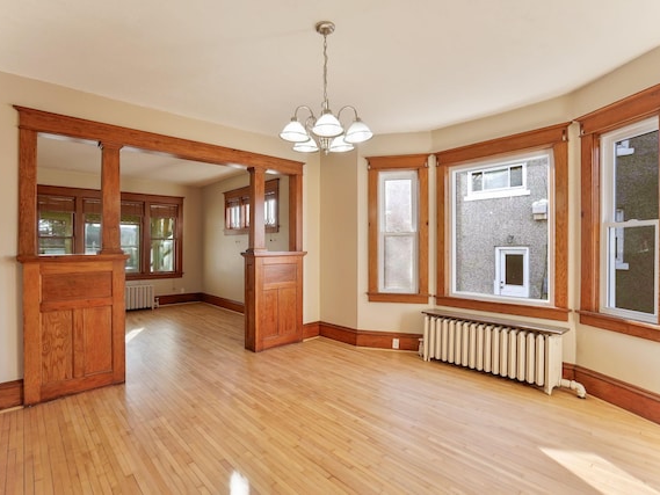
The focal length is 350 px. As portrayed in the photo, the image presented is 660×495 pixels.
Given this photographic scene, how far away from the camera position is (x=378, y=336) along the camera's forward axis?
4595 millimetres

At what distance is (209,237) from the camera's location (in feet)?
26.3

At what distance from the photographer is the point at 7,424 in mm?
2542

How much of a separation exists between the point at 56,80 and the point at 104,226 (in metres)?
1.30

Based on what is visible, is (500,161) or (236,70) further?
(500,161)

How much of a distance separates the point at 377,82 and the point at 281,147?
1.92 m

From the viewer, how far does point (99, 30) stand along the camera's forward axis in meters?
2.24

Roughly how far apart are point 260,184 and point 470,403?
3338mm

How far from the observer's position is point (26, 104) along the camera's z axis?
9.35ft

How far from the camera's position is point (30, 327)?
9.34 ft

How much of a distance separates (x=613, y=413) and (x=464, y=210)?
7.76 ft

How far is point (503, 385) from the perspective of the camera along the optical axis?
3484mm

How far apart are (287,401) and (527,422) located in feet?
6.25

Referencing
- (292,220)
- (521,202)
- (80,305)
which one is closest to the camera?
(80,305)

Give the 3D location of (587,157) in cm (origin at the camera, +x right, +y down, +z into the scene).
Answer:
(233, -82, 328)

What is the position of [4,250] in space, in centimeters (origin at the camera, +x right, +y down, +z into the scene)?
(-268, 3, 277)

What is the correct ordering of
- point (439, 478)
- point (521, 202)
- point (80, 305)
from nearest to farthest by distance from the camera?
point (439, 478), point (80, 305), point (521, 202)

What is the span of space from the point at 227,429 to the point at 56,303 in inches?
74.6

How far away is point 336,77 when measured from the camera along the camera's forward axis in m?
2.96

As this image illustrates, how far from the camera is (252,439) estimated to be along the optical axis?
2426 millimetres

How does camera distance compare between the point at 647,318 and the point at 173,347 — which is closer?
the point at 647,318

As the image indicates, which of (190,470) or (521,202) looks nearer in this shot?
(190,470)

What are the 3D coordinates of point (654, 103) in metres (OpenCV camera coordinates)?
(2.44, -1.08, 2.74)
